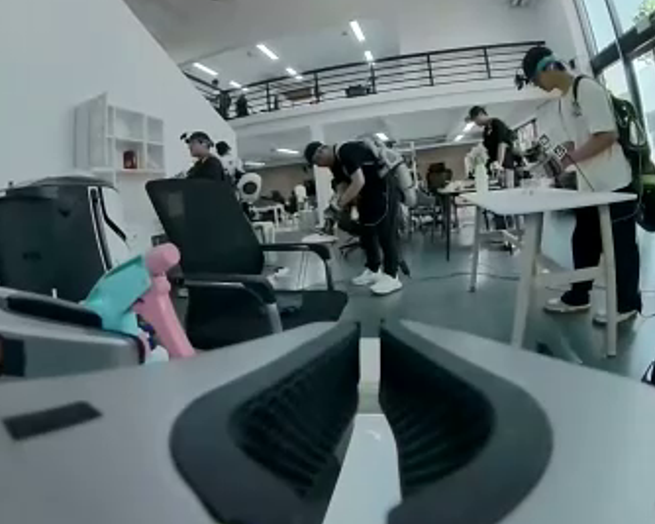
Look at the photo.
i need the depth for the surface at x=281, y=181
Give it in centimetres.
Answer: approx. 714.8 centimetres
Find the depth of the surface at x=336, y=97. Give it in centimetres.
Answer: approx. 607.6 centimetres
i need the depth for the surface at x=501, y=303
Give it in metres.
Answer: approx. 1.818 metres
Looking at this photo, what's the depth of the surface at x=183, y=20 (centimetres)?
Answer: approx. 552.5 centimetres
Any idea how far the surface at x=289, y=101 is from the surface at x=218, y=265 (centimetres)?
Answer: approx. 648.7 centimetres
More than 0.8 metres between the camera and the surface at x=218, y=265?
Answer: yes
